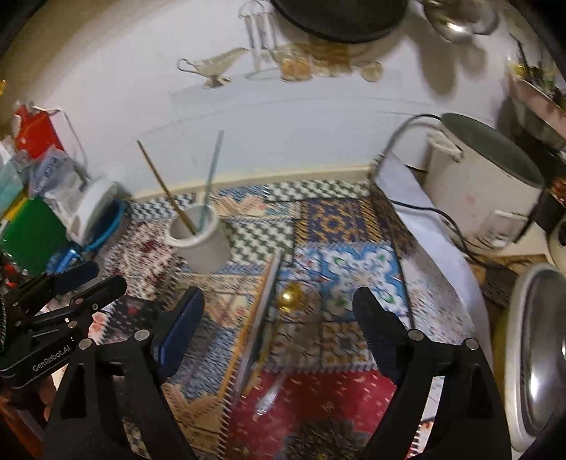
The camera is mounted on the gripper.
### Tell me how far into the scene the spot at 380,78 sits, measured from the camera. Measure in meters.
About 0.291 meters from the camera.

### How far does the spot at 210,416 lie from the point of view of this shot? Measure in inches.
About 8.0 inches from the camera.

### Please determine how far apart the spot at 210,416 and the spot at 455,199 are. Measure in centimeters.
About 48.7 centimeters.

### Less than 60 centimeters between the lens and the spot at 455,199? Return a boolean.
true

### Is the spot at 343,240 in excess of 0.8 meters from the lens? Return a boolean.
false

